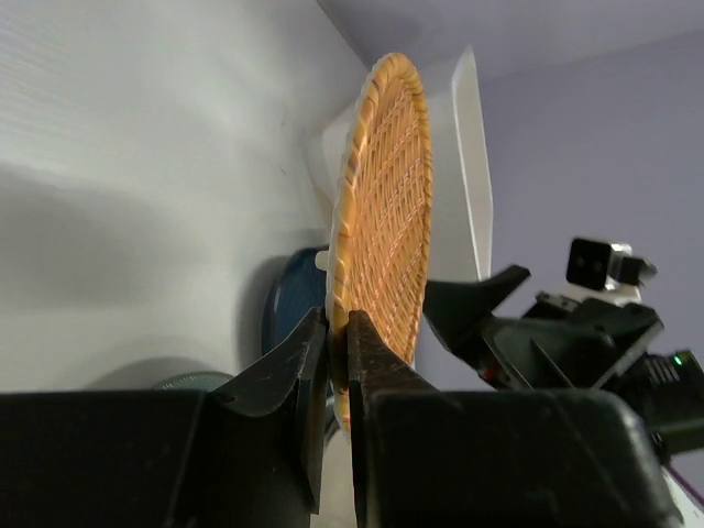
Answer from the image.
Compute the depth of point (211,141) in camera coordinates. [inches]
Around 12.9 in.

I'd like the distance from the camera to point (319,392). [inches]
Around 4.0 in.

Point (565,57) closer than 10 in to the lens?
No.

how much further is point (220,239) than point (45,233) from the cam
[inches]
Around 4.8 in.

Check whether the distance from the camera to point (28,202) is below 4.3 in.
No.

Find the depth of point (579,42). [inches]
Around 27.7 in.

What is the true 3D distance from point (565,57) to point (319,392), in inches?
Around 33.6 in.

